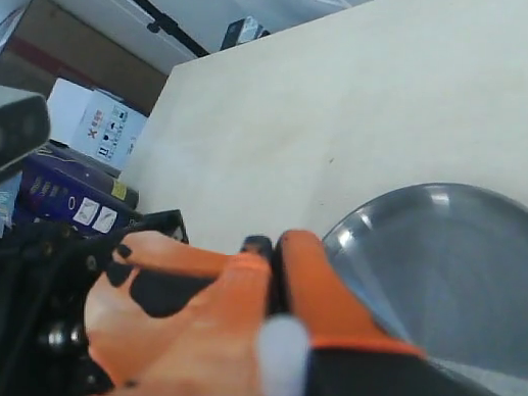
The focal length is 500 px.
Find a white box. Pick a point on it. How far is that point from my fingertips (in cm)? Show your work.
Where the fingertips would meet: at (279, 277), depth ≈ 12.0 cm
White box: at (94, 124), depth ≈ 160.4 cm
Ahead = object depth - fingertip depth = 160.4 - 12.0 = 148.4 cm
Right of the fingertips ≈ -56.8 cm
Down from the fingertips ≈ -7.1 cm
Straight-line distance = √(ahead² + right² + down²) = √(148.4² + (-56.8)² + (-7.1)²) = 159.1 cm
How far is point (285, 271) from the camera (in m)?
0.099
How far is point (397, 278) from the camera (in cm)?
41.9
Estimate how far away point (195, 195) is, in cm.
71.6
